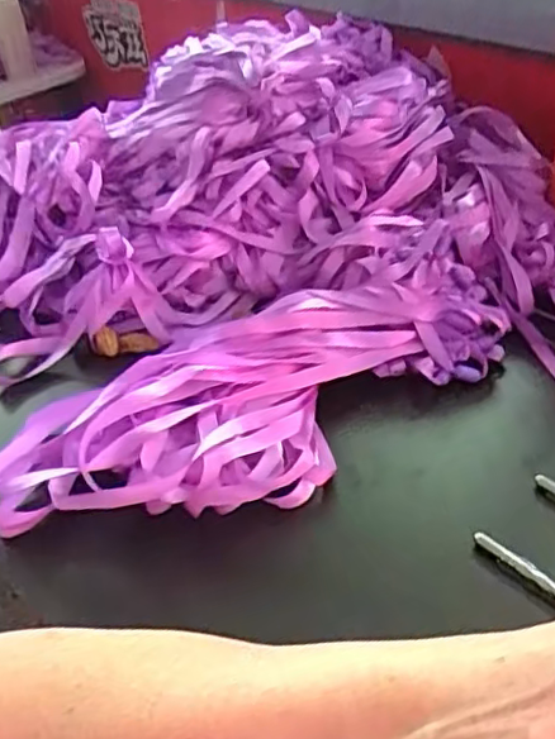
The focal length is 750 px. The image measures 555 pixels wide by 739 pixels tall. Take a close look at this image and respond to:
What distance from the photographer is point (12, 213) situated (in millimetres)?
590

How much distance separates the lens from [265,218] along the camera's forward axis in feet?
1.709

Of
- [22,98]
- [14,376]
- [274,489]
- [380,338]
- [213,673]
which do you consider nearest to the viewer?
[213,673]

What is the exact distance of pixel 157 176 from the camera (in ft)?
1.773

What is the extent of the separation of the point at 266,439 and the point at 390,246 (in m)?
0.173

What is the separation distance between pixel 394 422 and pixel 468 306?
86 millimetres

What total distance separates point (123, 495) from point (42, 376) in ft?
0.546

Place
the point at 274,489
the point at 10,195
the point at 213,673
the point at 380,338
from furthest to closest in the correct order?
the point at 10,195
the point at 380,338
the point at 274,489
the point at 213,673

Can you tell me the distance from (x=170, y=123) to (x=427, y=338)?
25.7 cm

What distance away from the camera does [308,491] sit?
1.265 feet

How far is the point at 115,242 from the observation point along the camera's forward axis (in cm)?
49.7

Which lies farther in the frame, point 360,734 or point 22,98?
point 22,98

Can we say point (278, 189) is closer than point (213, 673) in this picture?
No

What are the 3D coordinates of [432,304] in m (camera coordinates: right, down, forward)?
(0.095, -0.040, 0.456)

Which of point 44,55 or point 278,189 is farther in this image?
point 44,55

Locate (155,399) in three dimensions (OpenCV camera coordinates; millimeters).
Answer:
(-65, 16, 405)

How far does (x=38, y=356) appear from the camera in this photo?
0.517 meters

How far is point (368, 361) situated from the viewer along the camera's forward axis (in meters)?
0.446

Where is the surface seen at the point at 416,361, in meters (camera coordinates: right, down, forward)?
(0.083, -0.005, 0.446)

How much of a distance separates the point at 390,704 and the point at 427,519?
17.5 centimetres

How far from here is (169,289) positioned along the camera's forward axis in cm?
51.7

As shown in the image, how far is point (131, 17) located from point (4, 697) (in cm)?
114.6

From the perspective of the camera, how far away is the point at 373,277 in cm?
47.3
